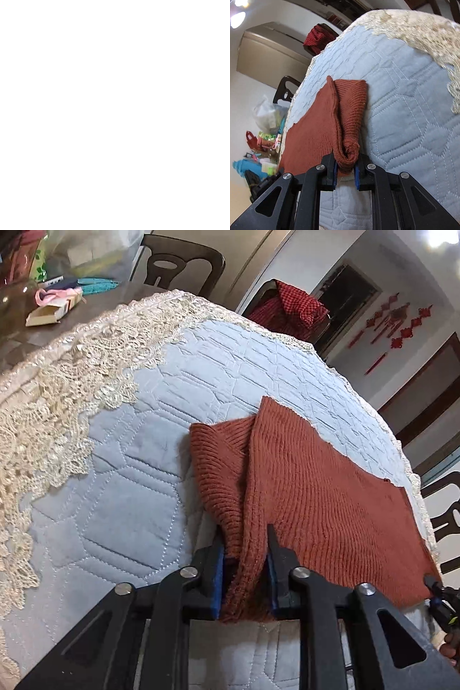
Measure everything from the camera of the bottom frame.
### Which is the more distant of the rust-red knit sweater at (x=317, y=492) and the red checked cloth at (x=292, y=307)?
red checked cloth

### Work out whether the quilted blue-grey table cover at (x=123, y=498) or point (x=376, y=399) is the more distant one.
point (x=376, y=399)

### What's the depth of point (x=277, y=507) in this frame in cm? Roughly is fine.
14

### How far from the camera would you say point (x=141, y=562) is in cm? Roughly is fine.
10

### How far into the scene is point (x=110, y=415), counting from the camera in cm? Roughly is fine.
14

### Which one is more in the foreground, point (x=101, y=538) or point (x=282, y=300)?
point (x=101, y=538)

